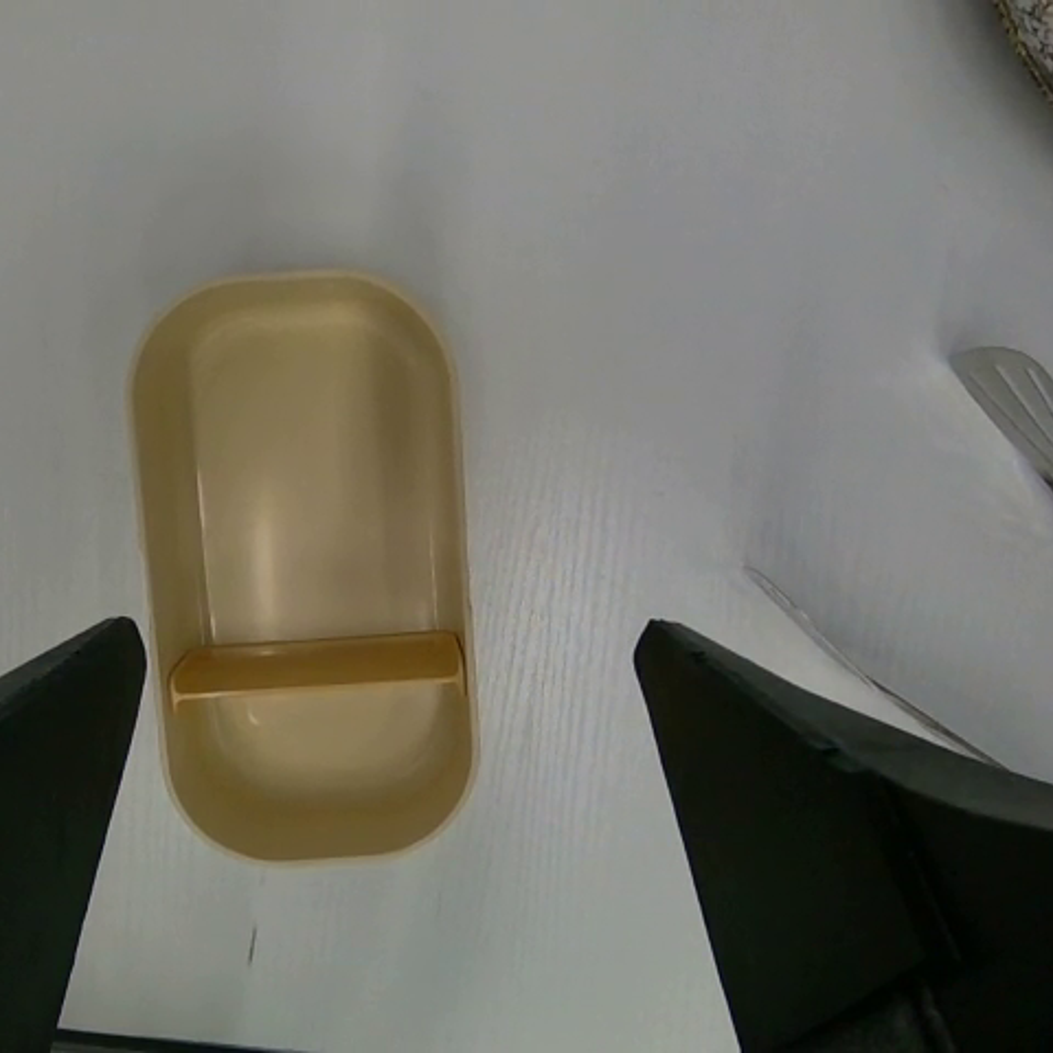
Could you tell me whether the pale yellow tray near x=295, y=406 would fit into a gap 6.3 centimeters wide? No
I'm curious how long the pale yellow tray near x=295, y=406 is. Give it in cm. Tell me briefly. My estimate is 19.6 centimeters.
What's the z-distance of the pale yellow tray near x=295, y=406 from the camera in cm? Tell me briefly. Roughly 30.1 centimeters.
